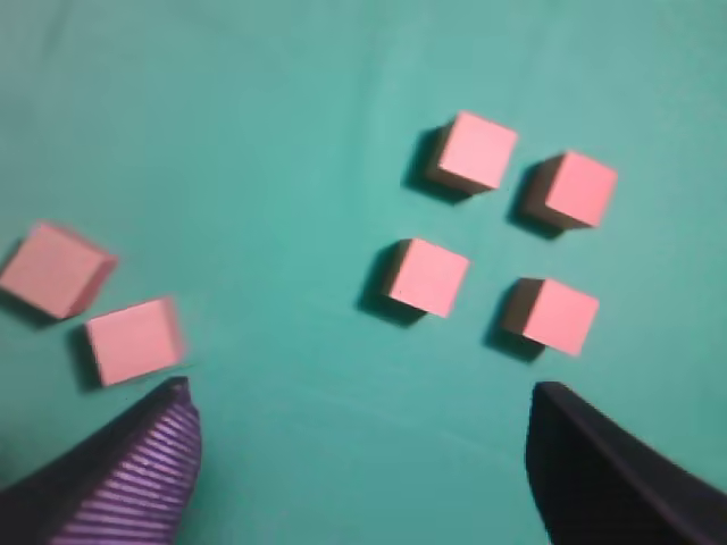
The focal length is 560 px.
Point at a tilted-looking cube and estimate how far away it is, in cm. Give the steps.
Location: (549, 312)
Edge pixels: (511, 297), (589, 329)
Apparent size = √((589 - 511)² + (329 - 297)²) = 84 px
Physical size ≈ 4.0 cm
Depth = focal length × physical size / apparent size = 560 × 4.0 / 84 = 26.7 cm
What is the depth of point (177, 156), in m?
0.28
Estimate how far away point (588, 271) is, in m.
0.30
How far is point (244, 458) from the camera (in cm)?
27.8
